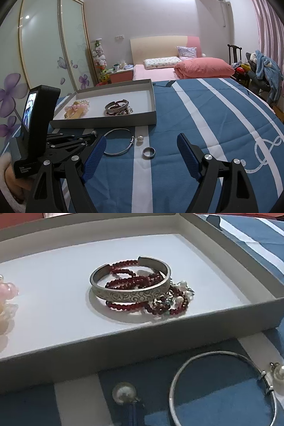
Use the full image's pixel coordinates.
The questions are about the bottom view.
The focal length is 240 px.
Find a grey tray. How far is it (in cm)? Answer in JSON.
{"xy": [93, 354], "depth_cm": 12.7}
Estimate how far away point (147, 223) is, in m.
0.272
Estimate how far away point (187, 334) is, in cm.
13.9
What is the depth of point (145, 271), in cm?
21.5
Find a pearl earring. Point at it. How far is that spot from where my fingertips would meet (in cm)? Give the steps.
Where the fingertips would meet: pixel (131, 413), depth ≈ 13.1 cm
Pearl earring: pixel (124, 392), depth ≈ 13.1 cm
Ahead = object depth − fingertip depth = 13.1 − 13.1 = 0.0 cm
Right of the fingertips ≈ -0.4 cm
Down from the fingertips ≈ -1.2 cm
Total distance = √(ahead² + right² + down²) = √(0.0² + (-0.4)² + (-1.2)²) = 1.3 cm
